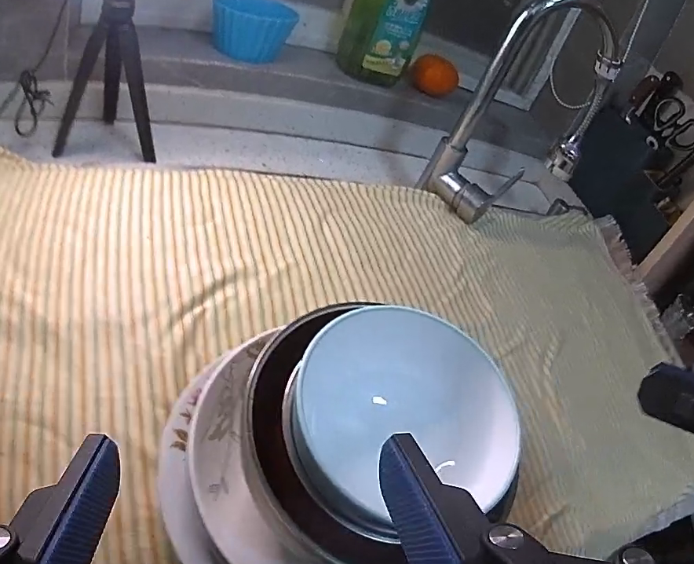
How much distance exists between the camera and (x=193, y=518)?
0.704ft

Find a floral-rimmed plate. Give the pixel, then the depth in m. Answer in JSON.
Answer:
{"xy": [180, 500], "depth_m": 0.219}

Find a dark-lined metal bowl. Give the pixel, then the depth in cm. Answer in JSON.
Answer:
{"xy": [272, 413], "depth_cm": 19.7}

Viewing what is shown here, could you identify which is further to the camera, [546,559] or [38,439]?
[38,439]

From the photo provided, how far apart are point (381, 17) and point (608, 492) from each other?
57.7 cm

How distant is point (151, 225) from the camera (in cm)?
37.1

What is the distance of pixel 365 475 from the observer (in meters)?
0.188

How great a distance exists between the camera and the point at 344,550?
0.571ft

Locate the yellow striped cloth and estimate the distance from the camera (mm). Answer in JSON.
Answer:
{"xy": [118, 281], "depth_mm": 322}

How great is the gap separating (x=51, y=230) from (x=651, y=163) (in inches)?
32.84

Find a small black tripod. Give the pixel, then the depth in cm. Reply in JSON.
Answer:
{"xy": [106, 83], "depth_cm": 44.0}

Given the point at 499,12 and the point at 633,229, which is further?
the point at 499,12

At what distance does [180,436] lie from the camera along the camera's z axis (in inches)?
9.59

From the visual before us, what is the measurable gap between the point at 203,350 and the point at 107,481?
0.228 meters

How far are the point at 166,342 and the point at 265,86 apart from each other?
0.378 meters

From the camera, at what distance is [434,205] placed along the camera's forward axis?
55.0 cm

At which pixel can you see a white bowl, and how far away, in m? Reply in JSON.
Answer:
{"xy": [216, 445], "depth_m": 0.238}

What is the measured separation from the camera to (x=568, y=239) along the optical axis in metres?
0.632

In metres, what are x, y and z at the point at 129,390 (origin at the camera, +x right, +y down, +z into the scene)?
(-0.134, 0.067, 0.273)

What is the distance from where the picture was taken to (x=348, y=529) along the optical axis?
7.06 inches

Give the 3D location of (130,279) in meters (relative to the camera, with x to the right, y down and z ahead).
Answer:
(-0.157, -0.003, 0.328)

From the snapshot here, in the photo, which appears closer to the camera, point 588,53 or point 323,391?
point 323,391
